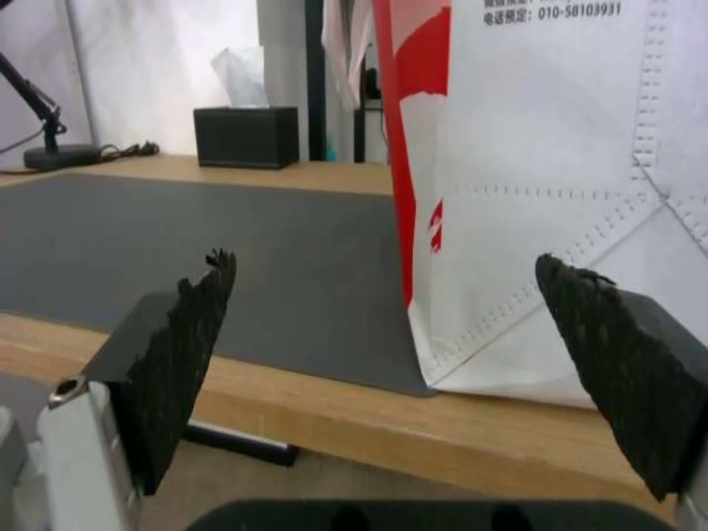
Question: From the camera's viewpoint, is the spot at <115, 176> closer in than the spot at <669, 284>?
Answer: no

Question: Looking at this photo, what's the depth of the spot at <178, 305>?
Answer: about 9 centimeters

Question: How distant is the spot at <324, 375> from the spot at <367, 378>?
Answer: about 3 centimeters

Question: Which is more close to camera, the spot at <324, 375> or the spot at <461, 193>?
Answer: the spot at <461, 193>

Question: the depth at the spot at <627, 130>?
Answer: about 18 centimeters

